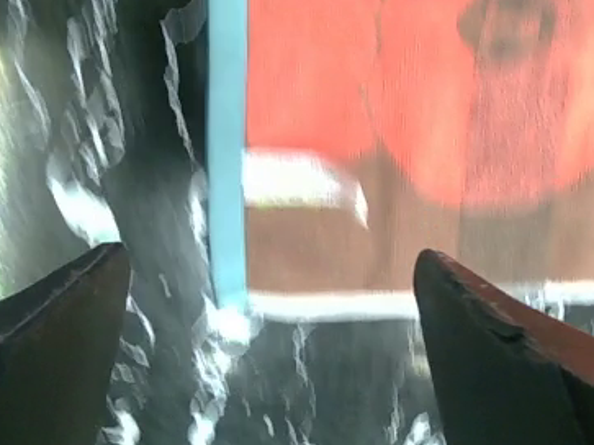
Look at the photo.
Operator: What's the range from the camera to point (x=64, y=64)? Tell me briefly.
Robot: Its depth is about 23.3cm.
Operator: Tell me which of point (x=49, y=44) and point (x=558, y=79) sits nearer to the lens. Tell me briefly.
Robot: Point (x=49, y=44) is nearer the lens.
Operator: Point (x=172, y=164) — depth? Tell me briefly.
Robot: The depth is 25.4cm.
Operator: between point (x=545, y=373) and point (x=341, y=301) which is further from camera
Tell me briefly.
Robot: It's point (x=341, y=301).
